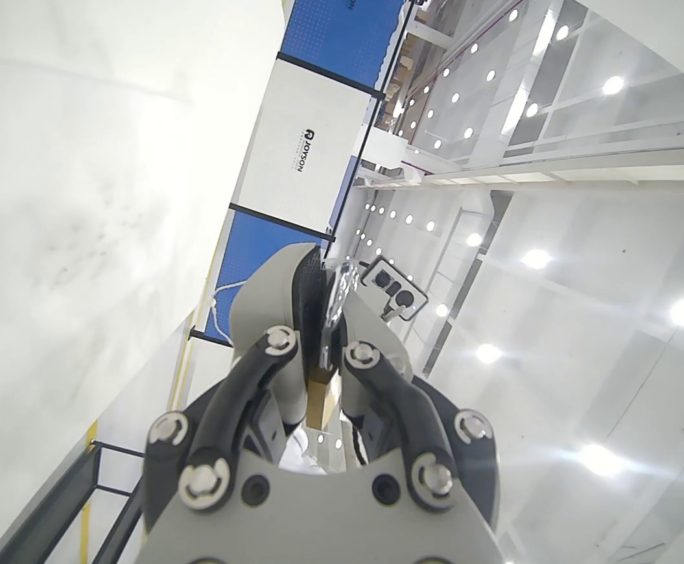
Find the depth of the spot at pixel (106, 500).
Around 7.8 feet

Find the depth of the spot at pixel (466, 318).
Around 29.4 feet

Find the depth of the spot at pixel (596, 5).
Around 8.2 feet

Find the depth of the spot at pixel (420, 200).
Around 40.3 feet

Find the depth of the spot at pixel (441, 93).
Around 39.4 feet

